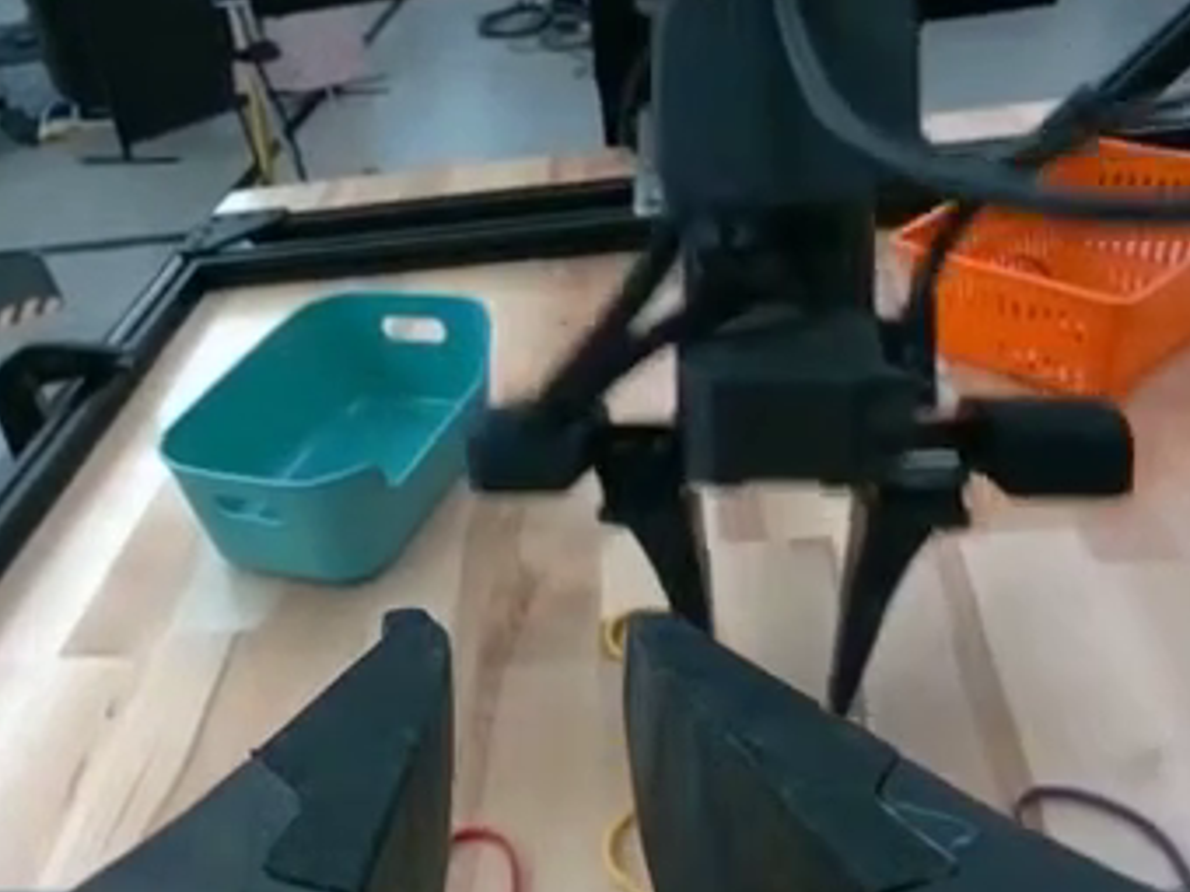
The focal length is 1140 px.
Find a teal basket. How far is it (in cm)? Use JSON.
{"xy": [376, 376], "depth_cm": 57.4}
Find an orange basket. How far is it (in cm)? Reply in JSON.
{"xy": [1076, 299], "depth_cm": 45.2}
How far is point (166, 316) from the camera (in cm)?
69.0
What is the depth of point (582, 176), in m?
0.773
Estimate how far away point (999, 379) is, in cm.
50.7
